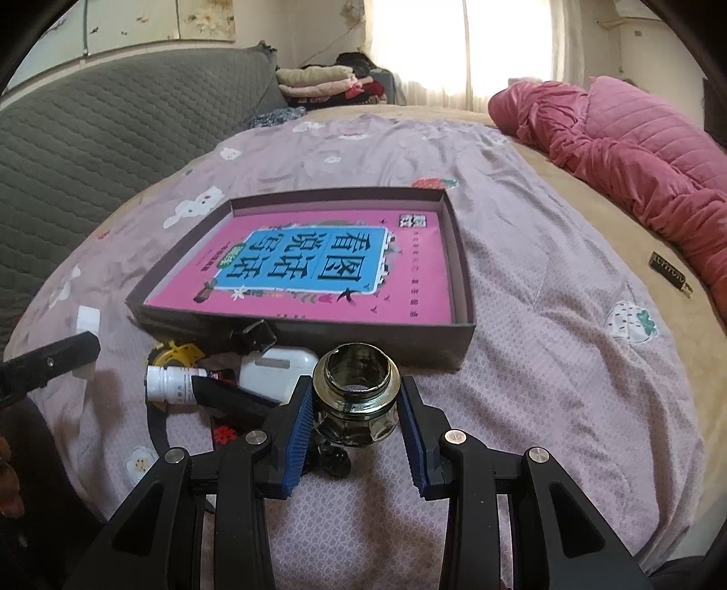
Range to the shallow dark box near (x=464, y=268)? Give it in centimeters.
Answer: Depth: 19.6 centimeters.
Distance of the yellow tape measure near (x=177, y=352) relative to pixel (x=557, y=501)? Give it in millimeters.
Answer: Straight line: 232 millimeters.
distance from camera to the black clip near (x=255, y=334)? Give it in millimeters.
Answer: 167 millimeters.
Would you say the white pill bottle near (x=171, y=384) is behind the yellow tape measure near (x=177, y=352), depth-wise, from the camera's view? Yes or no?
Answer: No.
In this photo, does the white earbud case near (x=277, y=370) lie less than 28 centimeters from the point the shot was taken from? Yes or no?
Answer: Yes.
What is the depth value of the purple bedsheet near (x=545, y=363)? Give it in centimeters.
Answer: Roughly 15.8 centimeters.
